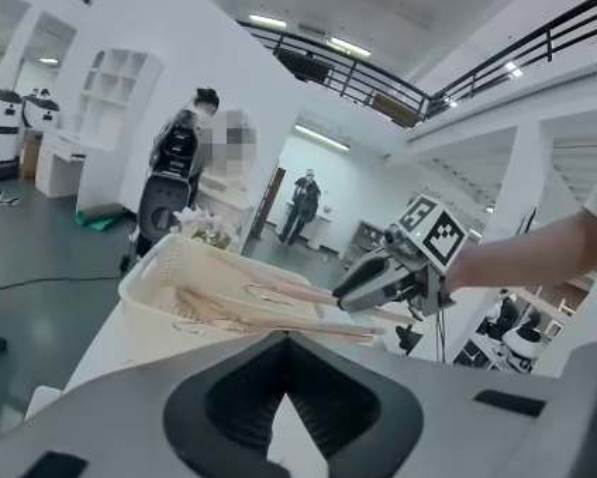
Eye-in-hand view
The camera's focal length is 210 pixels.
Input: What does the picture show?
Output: A gripper's view of a workspace where a hand-worn device with square markers reaches over a pale basket holding wooden hangers, with people and furniture in the background.
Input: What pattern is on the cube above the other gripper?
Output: It has black and white square marker patterns.
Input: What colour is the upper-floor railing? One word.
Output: Black
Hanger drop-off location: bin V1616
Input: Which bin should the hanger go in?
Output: Bin V1616
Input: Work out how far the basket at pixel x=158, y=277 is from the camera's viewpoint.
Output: 0.41 m
